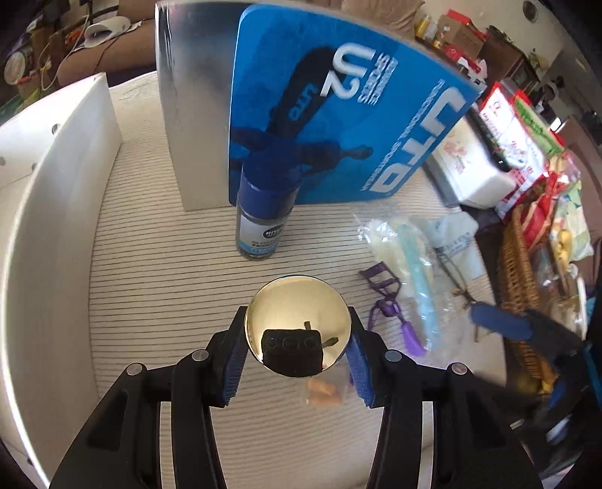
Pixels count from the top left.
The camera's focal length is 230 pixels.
In a nearest-first ordering of the purple eyelash curler at (387, 306) and the blue cap at (270, 177) by distance from the camera, would placing the blue cap at (270, 177) second be wrong or correct? -> wrong
A curtain drawn across the picture starting from the left side would cover which first, the blue cap at (270, 177) or the purple eyelash curler at (387, 306)? -> the blue cap
In image pixels, stepping by dx = x of the blue cap at (270, 177) minus x of the purple eyelash curler at (387, 306) moves you which way, left or right? -> left
If the arm drove the camera straight at either of the blue cap at (270, 177) or the purple eyelash curler at (387, 306) at the same speed, which would leave more time to stop before impact? -> the purple eyelash curler
Scanning the photo from top to bottom, which of the purple eyelash curler at (387, 306) or the blue cap at (270, 177) would you reach first? -> the blue cap
